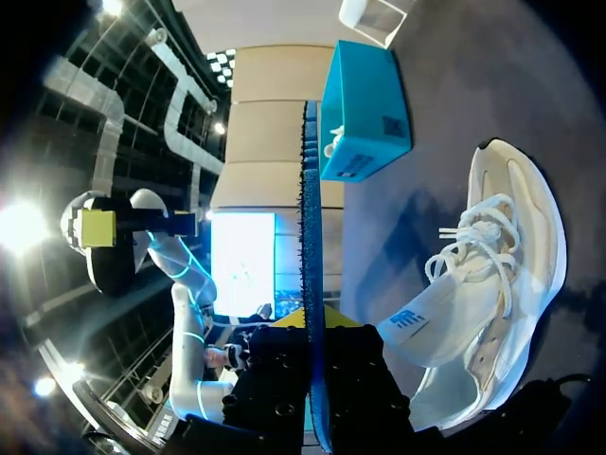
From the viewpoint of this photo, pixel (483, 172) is 12.3 cm away.
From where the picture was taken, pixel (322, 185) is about 201.0 cm away.
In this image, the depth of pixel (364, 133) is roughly 32.0 cm.
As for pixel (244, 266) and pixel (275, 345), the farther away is pixel (244, 266).
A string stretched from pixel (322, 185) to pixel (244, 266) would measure 112.5 cm.
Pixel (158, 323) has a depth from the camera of 355.8 cm.
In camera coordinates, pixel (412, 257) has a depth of 35.1 cm.
